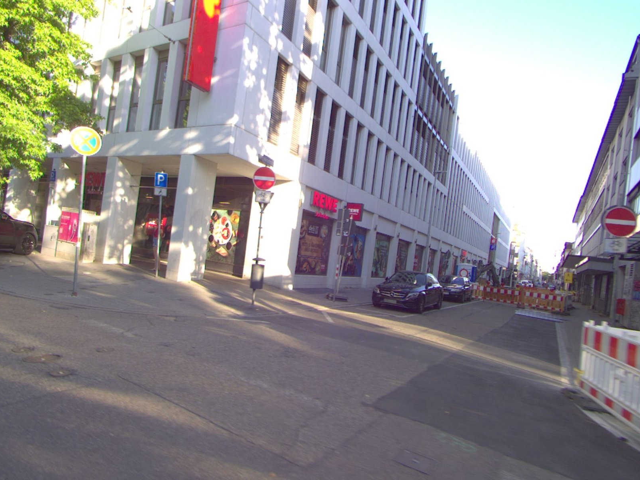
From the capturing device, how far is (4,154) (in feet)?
35.5

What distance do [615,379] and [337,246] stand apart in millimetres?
13104

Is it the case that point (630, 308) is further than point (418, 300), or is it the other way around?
point (630, 308)

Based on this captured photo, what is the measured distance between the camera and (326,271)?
17.7 m

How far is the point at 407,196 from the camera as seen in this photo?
25469mm

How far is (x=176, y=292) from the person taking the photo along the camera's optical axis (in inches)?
405

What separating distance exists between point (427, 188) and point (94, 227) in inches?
866

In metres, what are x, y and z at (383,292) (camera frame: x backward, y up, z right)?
(-14.12, -1.81, 2.24)

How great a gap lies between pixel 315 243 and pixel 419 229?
13.6 meters

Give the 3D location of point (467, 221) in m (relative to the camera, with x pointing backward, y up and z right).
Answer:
(-43.87, 1.97, 16.10)

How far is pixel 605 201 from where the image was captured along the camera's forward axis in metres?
33.4

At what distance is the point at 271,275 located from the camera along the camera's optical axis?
1446cm

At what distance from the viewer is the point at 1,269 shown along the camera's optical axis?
10.5 meters

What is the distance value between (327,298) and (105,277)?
7.20 meters

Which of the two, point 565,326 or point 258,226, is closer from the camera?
point 258,226

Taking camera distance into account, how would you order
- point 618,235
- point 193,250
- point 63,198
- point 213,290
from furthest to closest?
1. point 63,198
2. point 193,250
3. point 213,290
4. point 618,235

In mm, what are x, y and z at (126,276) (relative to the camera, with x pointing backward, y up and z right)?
(-12060, -1081, -6030)

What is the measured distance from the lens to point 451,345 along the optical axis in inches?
335

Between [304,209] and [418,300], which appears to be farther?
[304,209]

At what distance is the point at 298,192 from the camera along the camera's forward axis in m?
14.6

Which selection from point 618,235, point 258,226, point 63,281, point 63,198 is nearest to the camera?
point 618,235

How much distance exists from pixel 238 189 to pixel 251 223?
4.77 metres

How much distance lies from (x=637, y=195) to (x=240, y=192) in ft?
65.9
